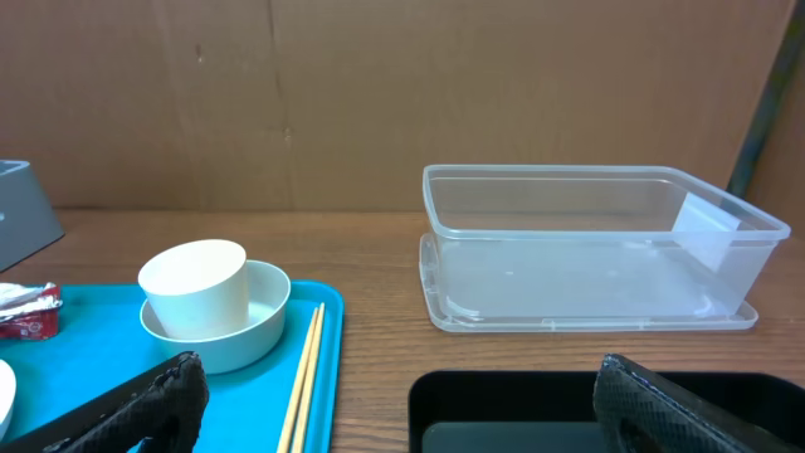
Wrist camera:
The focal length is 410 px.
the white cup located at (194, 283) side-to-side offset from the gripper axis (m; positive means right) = -0.155
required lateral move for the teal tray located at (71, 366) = left
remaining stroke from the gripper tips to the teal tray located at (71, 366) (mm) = 185
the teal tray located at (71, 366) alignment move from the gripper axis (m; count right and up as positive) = (-0.277, -0.178)
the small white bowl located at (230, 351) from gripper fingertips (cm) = 27.1
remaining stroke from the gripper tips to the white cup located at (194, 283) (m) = 0.187
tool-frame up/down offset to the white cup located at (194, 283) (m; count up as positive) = -0.096
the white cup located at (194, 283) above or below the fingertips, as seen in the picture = above
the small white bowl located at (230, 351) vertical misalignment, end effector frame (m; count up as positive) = -0.154
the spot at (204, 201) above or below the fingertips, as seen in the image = above
